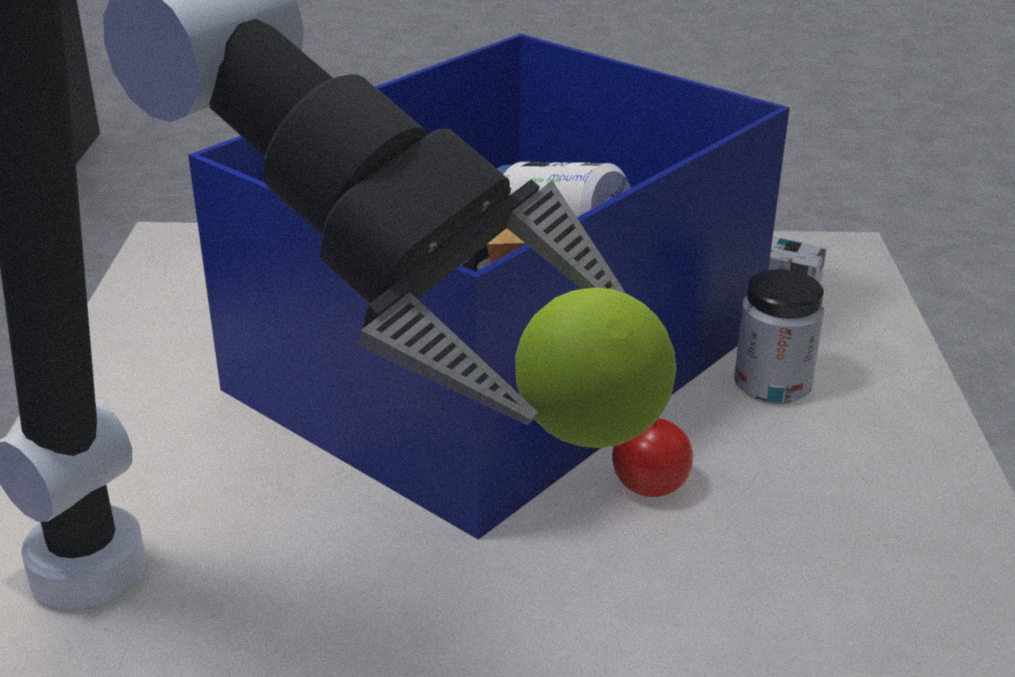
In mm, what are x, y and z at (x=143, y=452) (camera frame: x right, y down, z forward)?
(-294, 92, 1010)

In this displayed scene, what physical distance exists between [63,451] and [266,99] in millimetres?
364

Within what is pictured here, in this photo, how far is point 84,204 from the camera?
120.61 inches

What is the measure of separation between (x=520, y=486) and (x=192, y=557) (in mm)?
245

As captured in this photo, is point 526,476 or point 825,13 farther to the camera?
point 825,13

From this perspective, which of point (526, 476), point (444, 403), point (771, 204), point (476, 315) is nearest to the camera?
point (476, 315)

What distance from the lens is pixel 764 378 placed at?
1.057m

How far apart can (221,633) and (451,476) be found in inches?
7.61

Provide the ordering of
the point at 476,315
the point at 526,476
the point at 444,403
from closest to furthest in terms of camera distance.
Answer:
the point at 476,315, the point at 444,403, the point at 526,476

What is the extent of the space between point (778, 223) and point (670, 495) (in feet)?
6.989

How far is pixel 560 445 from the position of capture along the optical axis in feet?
3.170

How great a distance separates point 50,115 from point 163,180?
8.562ft

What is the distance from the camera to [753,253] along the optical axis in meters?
1.112

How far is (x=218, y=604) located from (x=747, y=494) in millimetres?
404

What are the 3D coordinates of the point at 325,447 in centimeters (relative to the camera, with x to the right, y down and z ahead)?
(-14.7, 8.8, 101.0)

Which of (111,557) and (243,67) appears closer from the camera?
(243,67)

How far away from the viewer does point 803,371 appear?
105.5 cm

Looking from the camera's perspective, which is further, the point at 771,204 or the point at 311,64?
the point at 771,204

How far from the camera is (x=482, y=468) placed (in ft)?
2.925

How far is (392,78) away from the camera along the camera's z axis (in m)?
3.829

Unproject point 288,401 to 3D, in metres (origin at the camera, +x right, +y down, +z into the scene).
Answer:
(-0.179, 0.051, 1.020)

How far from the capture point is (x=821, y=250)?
1237mm

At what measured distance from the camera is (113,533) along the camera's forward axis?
34.24 inches
